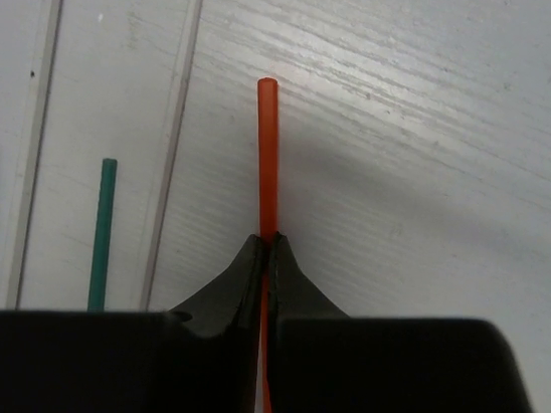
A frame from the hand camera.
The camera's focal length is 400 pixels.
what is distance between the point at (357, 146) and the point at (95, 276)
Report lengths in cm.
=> Around 11.3 cm.
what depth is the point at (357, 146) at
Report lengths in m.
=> It's 0.141 m away.
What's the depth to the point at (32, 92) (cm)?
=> It's about 14.4 cm away.
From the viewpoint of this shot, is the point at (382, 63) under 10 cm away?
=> nope
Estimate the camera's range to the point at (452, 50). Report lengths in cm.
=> Somewhere near 13.2 cm.
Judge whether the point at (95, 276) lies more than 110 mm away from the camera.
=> yep
